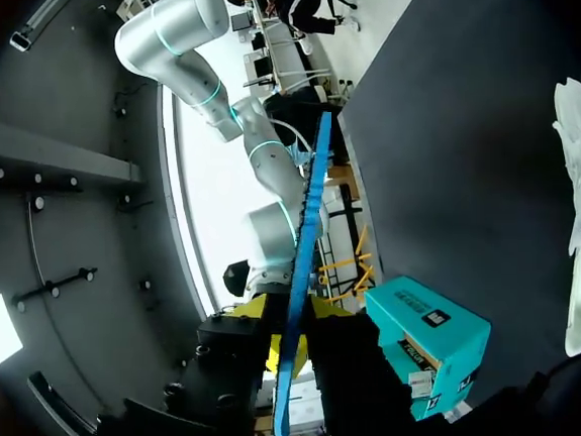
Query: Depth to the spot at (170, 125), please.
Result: 2.64 meters
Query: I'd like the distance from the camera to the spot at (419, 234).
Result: 0.51 meters
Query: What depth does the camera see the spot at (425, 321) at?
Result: 0.37 meters
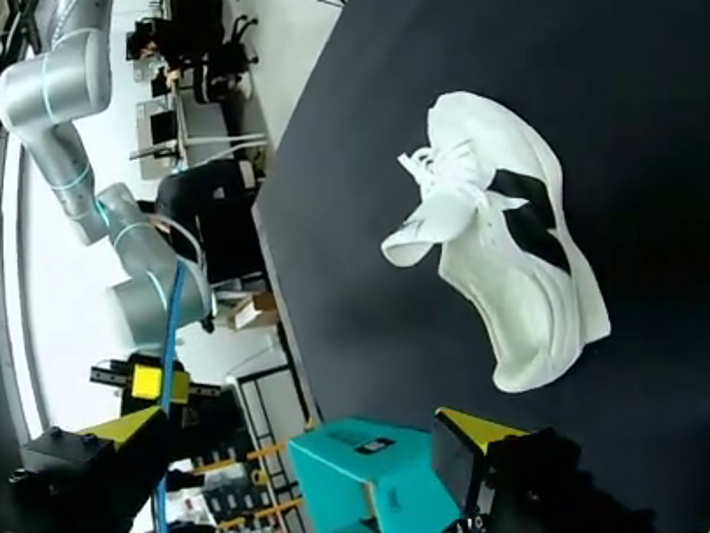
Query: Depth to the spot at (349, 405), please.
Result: 0.80 meters
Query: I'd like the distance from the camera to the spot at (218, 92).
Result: 3.55 meters
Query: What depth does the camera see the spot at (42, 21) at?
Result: 2.70 meters
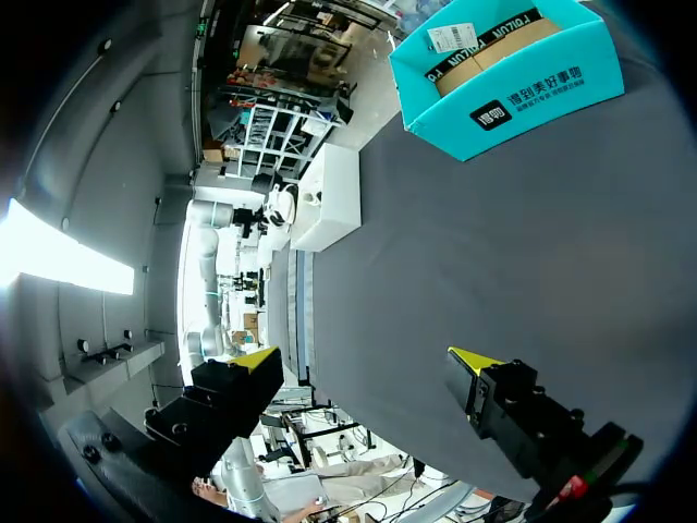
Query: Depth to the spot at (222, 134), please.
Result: 2.77 meters
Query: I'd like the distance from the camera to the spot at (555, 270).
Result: 0.25 meters
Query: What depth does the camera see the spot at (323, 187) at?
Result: 0.68 meters
